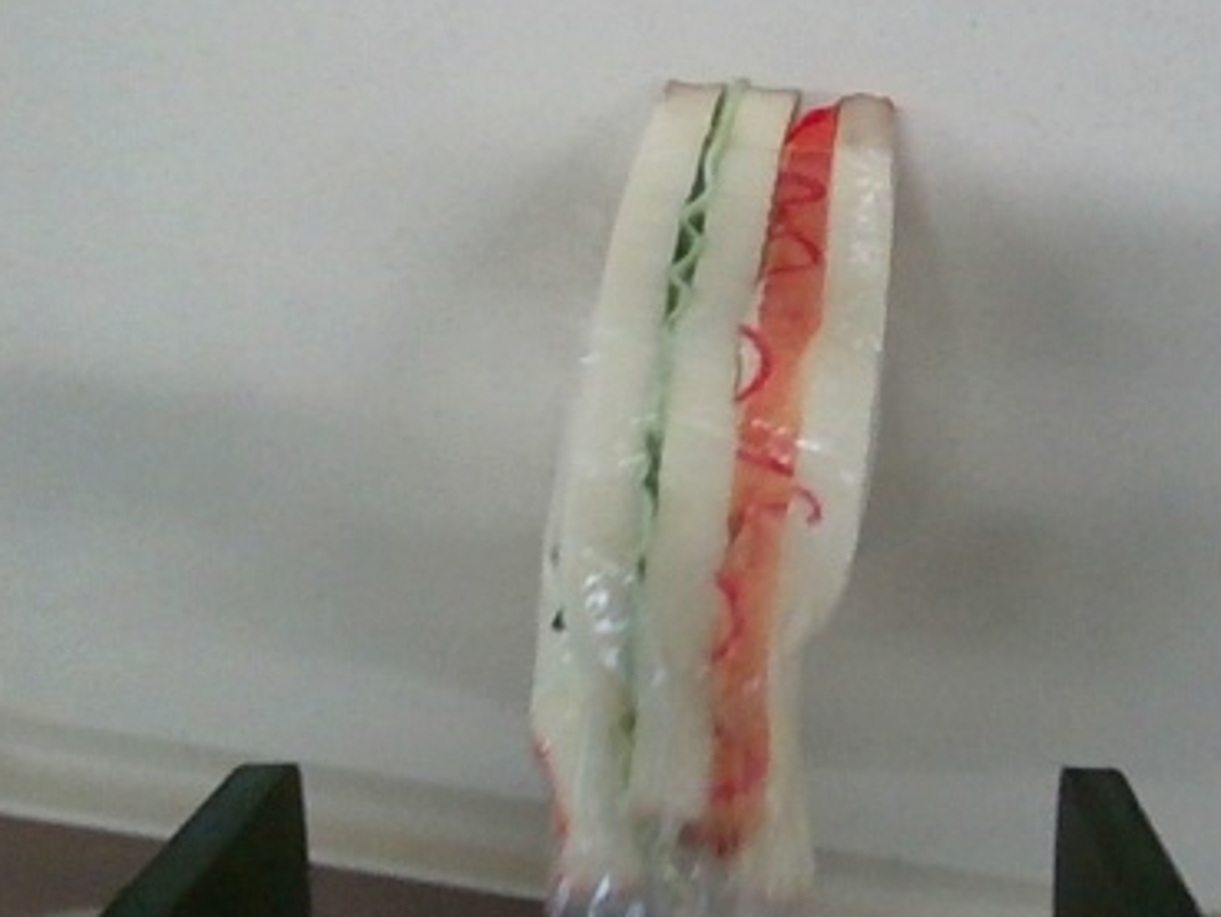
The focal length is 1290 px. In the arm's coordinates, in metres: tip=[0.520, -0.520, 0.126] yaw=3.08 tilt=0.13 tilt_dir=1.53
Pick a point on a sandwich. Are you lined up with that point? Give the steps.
Sandwich: at (716, 528)
Going straight down, the gripper lands at: (705, 648)
Offset right in the picture ≈ 0.002 m
Offset up in the picture ≈ 0.017 m
Picture right, in the arm's axes = (cos(yaw), sin(yaw)) = (cos(3.08), sin(3.08)) = (-0.998, 0.062)
Picture up, in the arm's axes = (-sin(yaw), cos(yaw)) = (-0.062, -0.998)
Move = offset right × picture right + offset up × picture up = 0.002 × (-0.998, 0.062) + 0.017 × (-0.062, -0.998) = (-0.003, -0.017) m
New position = tip + move = (0.520, -0.520) + (-0.003, -0.017) = (0.517, -0.537) m
Length of the move = √((-0.003)² + (-0.017)²) = 0.017 m
Lined up (within 0.02 m)? 0.017 < 0.02, so yes
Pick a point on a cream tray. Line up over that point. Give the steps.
Cream tray: at (216, 160)
Going straight down, the gripper lands at: (705, 648)
Offset right in the picture ≈ -0.102 m
Offset up in the picture ≈ 0.065 m
Picture right, in the arm's axes = (cos(yaw), sin(yaw)) = (cos(3.08), sin(3.08)) = (-0.998, 0.062)
Picture up, in the arm's axes = (-sin(yaw), cos(yaw)) = (-0.062, -0.998)
Move = offset right × picture right + offset up × picture up = -0.102 × (-0.998, 0.062) + 0.065 × (-0.062, -0.998) = (0.098, -0.071) m
New position = tip + move = (0.520, -0.520) + (0.098, -0.071) = (0.618, -0.591) m
Length of the move = √(0.098² + (-0.071)²) = 0.121 m
Lined up to begin with (within 0.02 m)? 0.121 ≥ 0.02, so no
